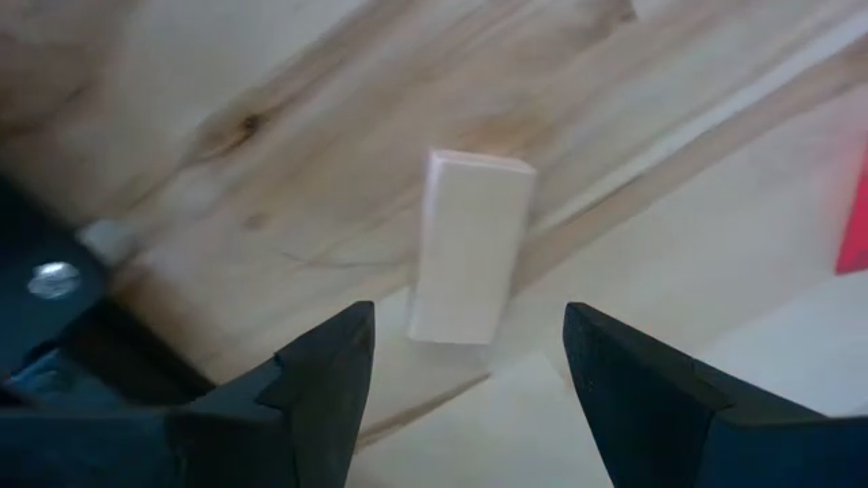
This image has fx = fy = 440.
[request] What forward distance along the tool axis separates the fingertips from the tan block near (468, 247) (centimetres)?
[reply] 4.8 cm in the pointing direction.
